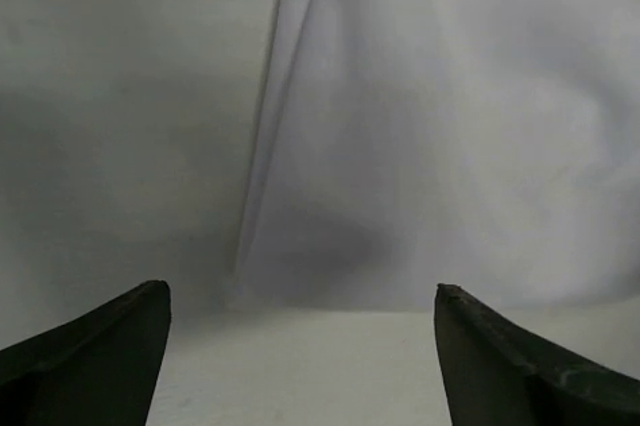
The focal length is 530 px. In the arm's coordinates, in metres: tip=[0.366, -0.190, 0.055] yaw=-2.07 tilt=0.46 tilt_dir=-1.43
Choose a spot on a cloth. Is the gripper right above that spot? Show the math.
Cloth: pixel (504, 109)
Where the gripper would land: (259, 220)
Offset right in the image ≈ 0.091 m
Offset up in the image ≈ 0.028 m
Image right, in the arm's axes = (cos(yaw), sin(yaw)) = (cos(-2.07), sin(-2.07)) = (-0.479, -0.878)
Image up, in the arm's axes = (-sin(yaw), cos(yaw)) = (0.878, -0.479)
Move = offset right × image right + offset up × image up = 0.091 × (-0.479, -0.878) + 0.028 × (0.878, -0.479) = (-0.019, -0.093) m
Target = tip + move = (0.366, -0.190) + (-0.019, -0.093) = (0.347, -0.283) m
Distance to move = √((-0.019)² + (-0.093)²) = 0.095 m
Lined up (within 0.02 m)? 0.095 ≥ 0.02, so no
